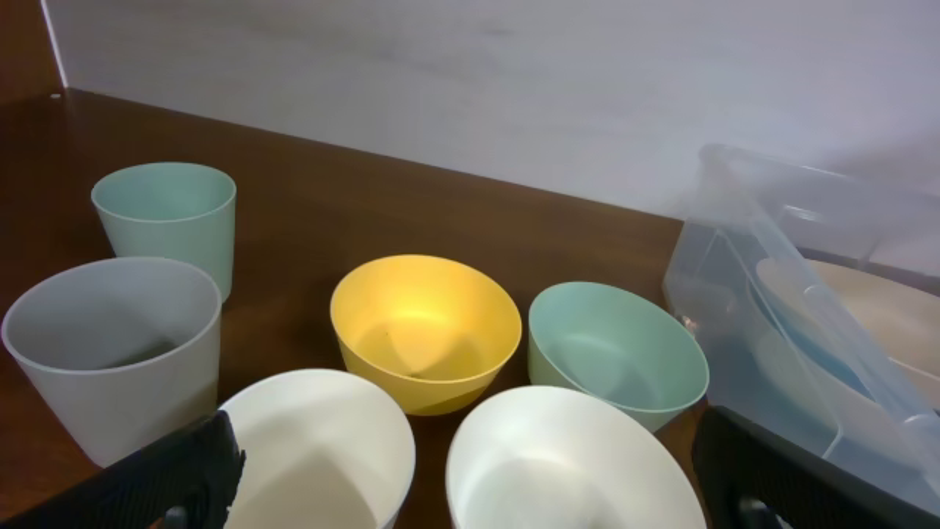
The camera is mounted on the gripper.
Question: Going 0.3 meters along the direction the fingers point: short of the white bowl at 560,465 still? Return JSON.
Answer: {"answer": false}

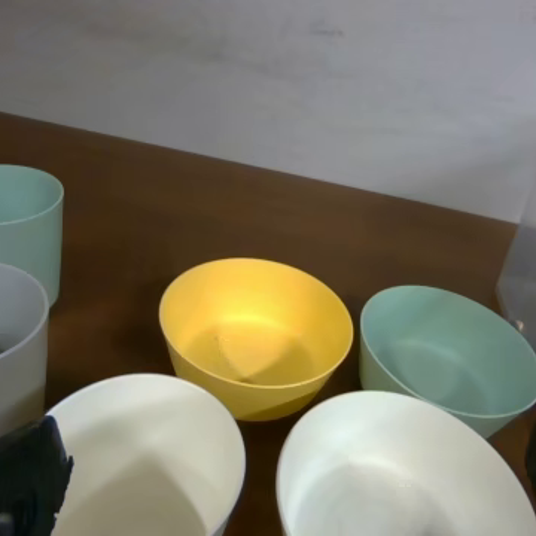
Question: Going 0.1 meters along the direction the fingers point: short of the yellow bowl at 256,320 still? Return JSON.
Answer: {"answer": true}

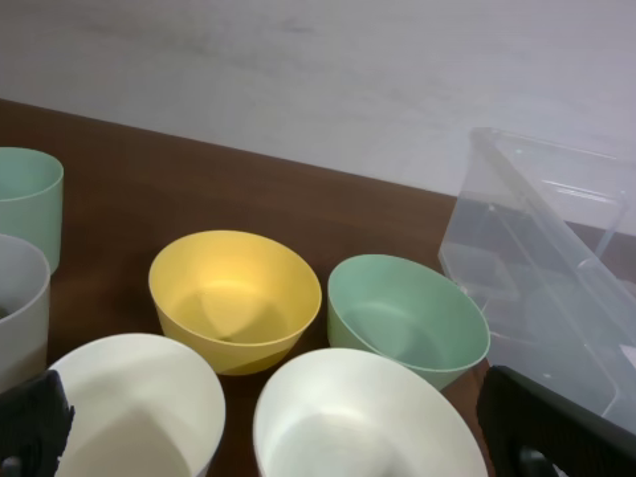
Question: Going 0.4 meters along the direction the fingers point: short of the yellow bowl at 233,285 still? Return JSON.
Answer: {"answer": false}

